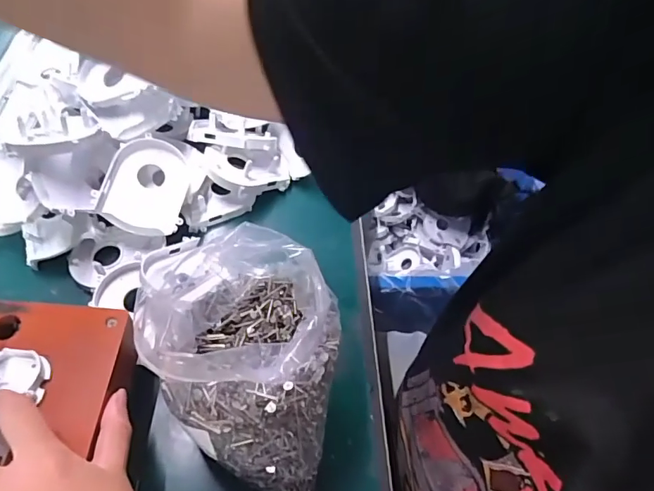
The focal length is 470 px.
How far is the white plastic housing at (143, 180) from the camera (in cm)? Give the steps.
Opposite edges: (160, 139), (133, 234)
Real span: about 8.9 cm
Apparent span = sqrt((160 - 133)^2 + (234 - 139)^2) = 99 px
Depth = focal length * real span / apparent span = 470 * 8.9 / 99 = 42.3 cm
